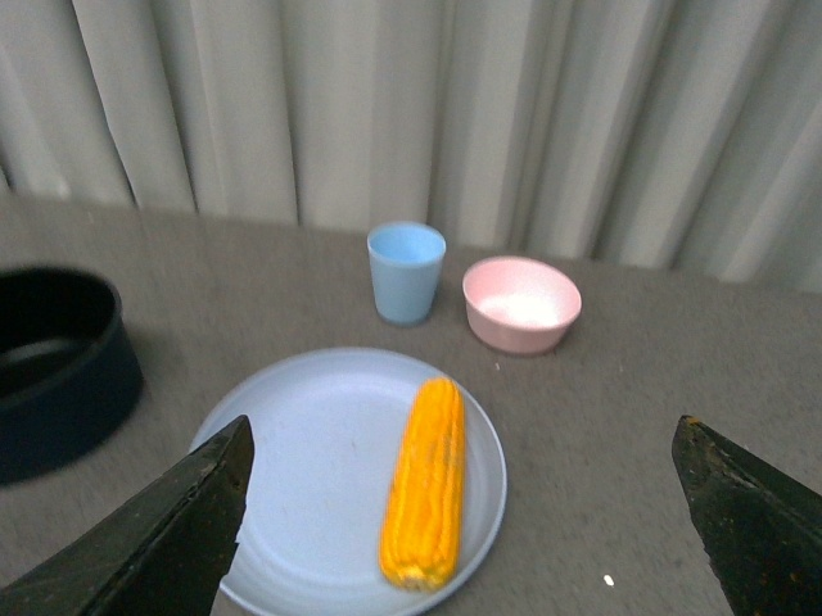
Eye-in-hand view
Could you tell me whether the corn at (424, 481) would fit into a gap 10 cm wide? Yep.
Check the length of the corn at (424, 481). 15.4 cm.
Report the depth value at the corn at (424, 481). 33.0 cm.
